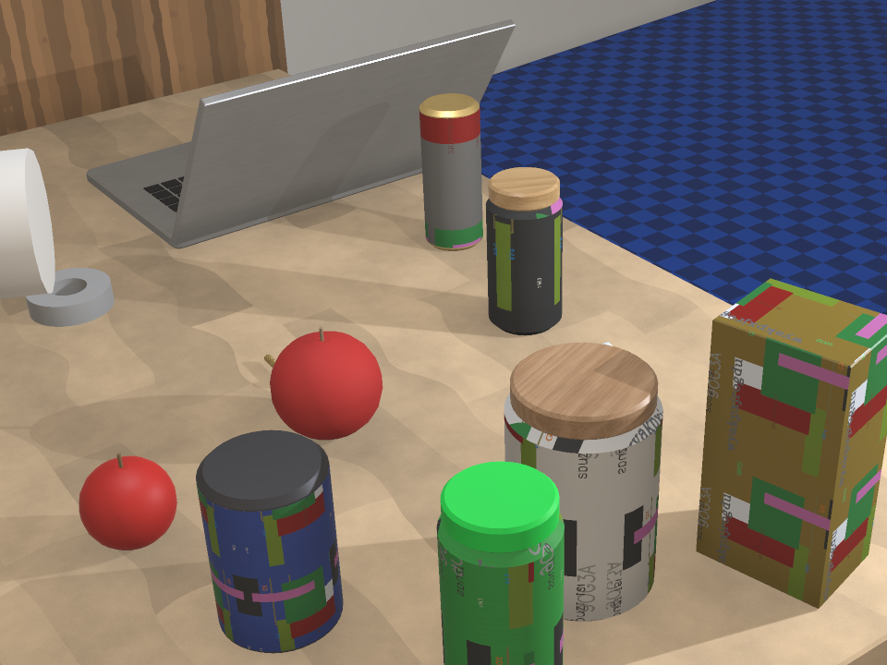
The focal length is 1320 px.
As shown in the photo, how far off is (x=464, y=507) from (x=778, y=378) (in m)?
0.203

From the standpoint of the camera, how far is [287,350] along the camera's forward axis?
925 millimetres

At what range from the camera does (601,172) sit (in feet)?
11.650

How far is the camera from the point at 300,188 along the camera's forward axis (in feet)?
4.124

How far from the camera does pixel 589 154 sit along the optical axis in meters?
3.660

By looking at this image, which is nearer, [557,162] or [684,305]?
[684,305]

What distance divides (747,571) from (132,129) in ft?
3.154

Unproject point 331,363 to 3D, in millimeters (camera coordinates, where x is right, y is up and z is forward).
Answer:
(-77, -21, 906)

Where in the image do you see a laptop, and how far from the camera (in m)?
(299,139), 1.183 m

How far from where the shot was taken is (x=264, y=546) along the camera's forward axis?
716 mm

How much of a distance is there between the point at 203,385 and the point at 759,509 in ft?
1.467

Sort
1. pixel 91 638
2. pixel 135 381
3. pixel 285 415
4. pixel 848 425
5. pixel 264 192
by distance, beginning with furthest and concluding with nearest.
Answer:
pixel 264 192, pixel 135 381, pixel 285 415, pixel 91 638, pixel 848 425

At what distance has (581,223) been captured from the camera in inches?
128.96

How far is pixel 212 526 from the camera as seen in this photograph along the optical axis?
723 millimetres

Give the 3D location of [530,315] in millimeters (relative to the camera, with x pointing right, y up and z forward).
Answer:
(69, 14, 1048)

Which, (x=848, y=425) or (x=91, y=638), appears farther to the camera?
(x=91, y=638)

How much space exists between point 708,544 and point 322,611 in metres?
0.240

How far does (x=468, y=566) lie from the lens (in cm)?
63.5
